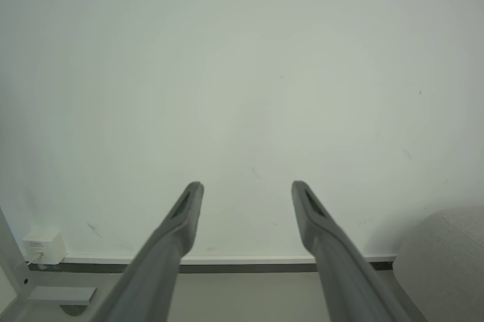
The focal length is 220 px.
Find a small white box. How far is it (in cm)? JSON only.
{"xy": [43, 240], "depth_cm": 60.2}
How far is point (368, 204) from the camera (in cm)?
66.2
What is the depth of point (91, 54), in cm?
47.2
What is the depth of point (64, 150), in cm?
55.1
